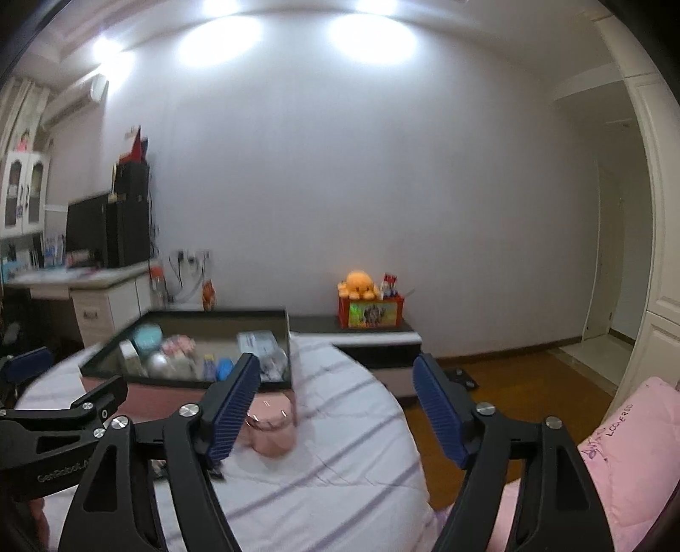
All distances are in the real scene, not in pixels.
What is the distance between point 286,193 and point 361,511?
142.9 centimetres

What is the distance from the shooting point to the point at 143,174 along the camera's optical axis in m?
1.086

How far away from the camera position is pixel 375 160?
4.459 ft

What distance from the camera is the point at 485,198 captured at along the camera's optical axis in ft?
4.822

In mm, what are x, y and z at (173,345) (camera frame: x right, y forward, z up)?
(-255, 352, -87)

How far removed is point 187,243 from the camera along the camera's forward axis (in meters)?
1.351

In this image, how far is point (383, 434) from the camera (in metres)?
0.246

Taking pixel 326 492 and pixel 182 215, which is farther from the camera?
pixel 182 215

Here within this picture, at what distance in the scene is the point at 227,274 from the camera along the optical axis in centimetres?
142.3

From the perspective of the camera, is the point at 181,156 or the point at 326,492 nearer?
the point at 326,492

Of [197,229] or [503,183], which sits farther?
[503,183]

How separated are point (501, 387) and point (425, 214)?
1.239 meters

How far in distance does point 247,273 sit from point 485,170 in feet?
5.502

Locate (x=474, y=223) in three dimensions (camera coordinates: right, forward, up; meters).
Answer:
(0.915, 1.509, 0.440)

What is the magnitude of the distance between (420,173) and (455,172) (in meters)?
0.257

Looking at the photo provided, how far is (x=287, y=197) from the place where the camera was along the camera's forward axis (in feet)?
4.473

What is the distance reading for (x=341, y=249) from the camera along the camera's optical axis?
146.8cm

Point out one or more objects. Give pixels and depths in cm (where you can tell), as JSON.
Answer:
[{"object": "orange plush toy", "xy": [359, 285], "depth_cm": 130.7}, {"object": "jar", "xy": [272, 429], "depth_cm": 20.3}, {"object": "pink cushion", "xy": [629, 450]}, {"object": "table", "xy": [332, 467], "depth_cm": 20.1}]
